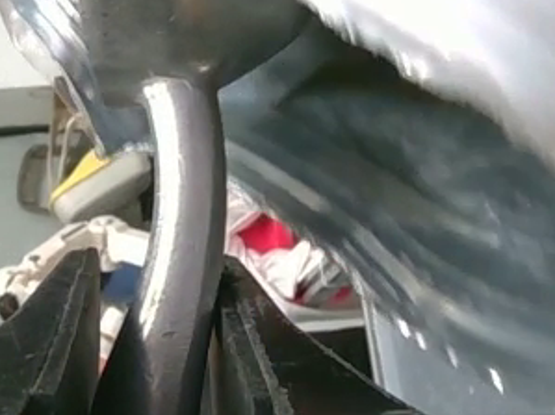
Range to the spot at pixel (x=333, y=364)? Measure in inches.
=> 3.7
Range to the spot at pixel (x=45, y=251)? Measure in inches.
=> 42.0
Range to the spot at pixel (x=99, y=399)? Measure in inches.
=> 4.4
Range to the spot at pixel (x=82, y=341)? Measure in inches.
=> 4.0
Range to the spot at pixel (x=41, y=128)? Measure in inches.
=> 111.4
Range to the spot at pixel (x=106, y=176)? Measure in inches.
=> 96.6
